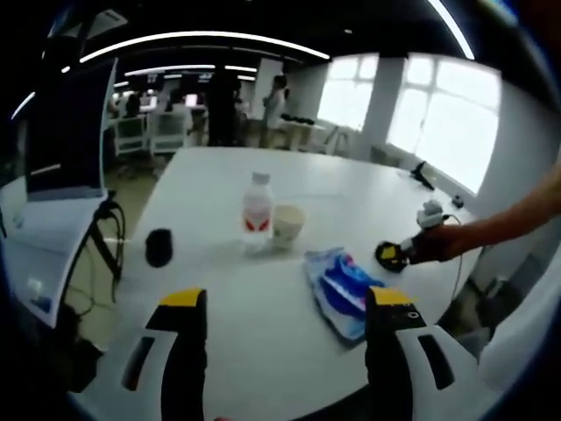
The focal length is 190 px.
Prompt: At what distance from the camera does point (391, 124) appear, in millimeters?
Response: 2527mm

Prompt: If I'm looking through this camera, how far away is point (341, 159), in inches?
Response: 51in

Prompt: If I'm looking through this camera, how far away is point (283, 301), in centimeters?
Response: 30cm

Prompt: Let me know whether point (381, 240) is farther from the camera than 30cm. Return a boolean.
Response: true

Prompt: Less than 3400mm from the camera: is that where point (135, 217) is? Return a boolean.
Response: true

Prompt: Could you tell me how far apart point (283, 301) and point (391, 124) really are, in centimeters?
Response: 324cm

